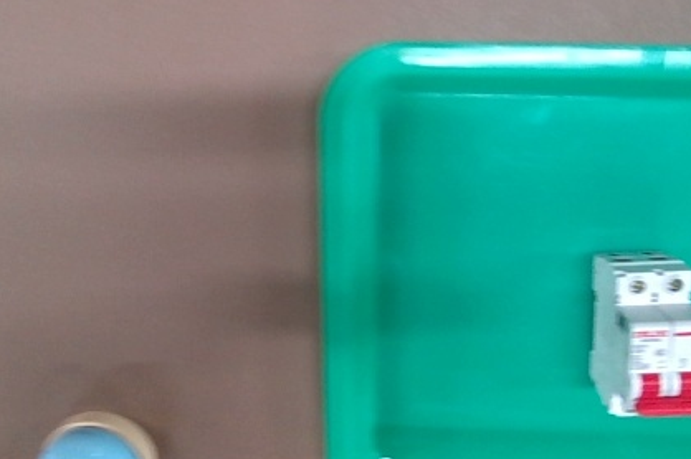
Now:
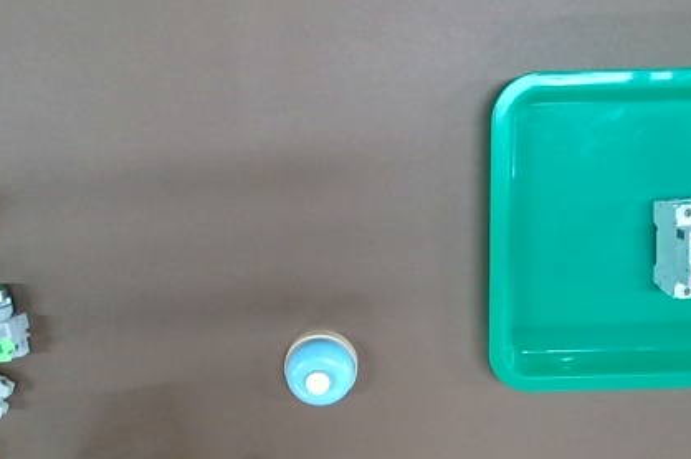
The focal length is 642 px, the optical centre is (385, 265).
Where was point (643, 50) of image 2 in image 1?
[588, 12]
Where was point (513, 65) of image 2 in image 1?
[369, 27]
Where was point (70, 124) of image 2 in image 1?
out of view
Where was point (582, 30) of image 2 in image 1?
out of view
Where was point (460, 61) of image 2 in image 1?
[285, 19]
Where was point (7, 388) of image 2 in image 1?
out of view
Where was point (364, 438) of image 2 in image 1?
out of view
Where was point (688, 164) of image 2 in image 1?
[652, 199]
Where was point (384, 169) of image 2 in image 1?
[173, 185]
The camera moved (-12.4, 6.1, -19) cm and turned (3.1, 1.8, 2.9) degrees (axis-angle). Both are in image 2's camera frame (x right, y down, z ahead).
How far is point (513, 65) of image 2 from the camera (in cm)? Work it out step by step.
In image 1: (369, 27)
Lens distortion: small
Without the rotation = (369, 27) rotated by (-3.1, -1.8, -2.9) degrees = (338, 67)
Shift in x = 338 - 513 = -175 px
Pixels from centre = 338 - 385 = -47 px
Depth = (focal length * move right - pixels from centre * move ahead) / shift = (642 * (-12.4) - (-47) * (-19)) / (-175) = (-7960.8 - 893) / (-175) = -8853.8 / (-175) = 50.6 cm
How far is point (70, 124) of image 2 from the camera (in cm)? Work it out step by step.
In image 1: out of view, so can't triangulate
Depth ≈ 51.9 cm
